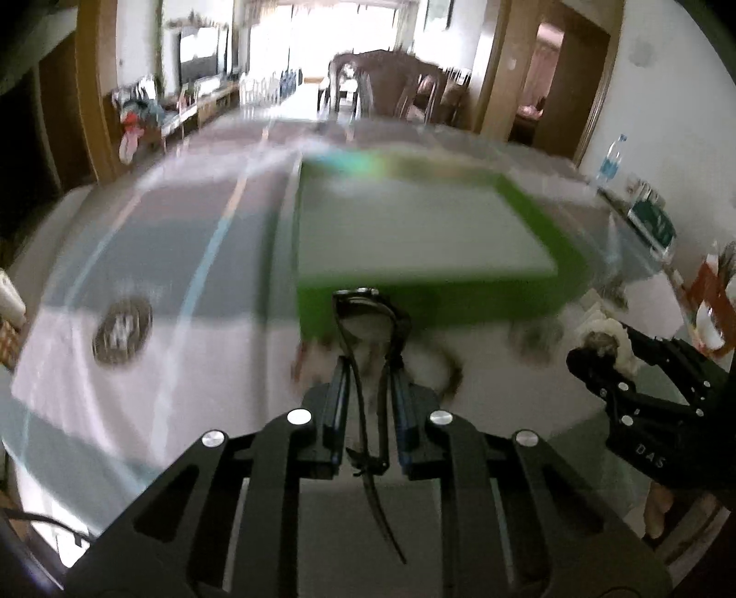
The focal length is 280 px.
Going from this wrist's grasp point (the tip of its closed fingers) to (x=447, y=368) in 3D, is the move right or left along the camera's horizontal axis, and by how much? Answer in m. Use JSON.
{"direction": "right", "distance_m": 0.064}

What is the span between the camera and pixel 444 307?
20.9cm

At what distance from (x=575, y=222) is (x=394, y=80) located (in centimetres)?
81.4

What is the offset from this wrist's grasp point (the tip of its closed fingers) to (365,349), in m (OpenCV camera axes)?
(-0.002, 0.010, 0.087)

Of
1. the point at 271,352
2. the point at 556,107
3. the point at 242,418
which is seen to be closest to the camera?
the point at 242,418

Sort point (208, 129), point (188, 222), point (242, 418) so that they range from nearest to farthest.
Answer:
point (242, 418)
point (188, 222)
point (208, 129)

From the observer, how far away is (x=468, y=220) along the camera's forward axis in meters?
0.33

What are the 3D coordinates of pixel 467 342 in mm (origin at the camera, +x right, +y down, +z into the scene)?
(86, 45, 233)

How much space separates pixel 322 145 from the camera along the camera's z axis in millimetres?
484

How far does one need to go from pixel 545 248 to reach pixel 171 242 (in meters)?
0.44

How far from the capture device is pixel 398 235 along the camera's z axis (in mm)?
309

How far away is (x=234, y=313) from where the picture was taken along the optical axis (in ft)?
0.73

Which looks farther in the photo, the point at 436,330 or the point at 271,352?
the point at 436,330

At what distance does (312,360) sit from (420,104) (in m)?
2.91

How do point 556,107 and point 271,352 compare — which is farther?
point 556,107

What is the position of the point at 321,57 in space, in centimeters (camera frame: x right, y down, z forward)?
(-86.2, -437.5, 388.0)

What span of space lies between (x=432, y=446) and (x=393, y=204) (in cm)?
31.0

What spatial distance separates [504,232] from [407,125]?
515 millimetres

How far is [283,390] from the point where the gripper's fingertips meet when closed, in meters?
0.09

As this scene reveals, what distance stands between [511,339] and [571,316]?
0.359ft

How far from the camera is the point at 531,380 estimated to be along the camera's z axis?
0.695ft

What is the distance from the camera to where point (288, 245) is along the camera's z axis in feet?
0.95

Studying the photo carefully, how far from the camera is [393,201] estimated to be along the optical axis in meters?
0.34

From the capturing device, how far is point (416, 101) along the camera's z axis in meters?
2.36

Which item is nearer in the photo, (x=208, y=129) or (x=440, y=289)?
(x=440, y=289)

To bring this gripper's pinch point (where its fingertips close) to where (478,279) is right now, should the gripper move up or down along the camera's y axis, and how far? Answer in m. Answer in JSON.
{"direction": "up", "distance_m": 0.043}

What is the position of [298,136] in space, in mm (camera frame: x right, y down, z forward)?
(-145, -321, 512)
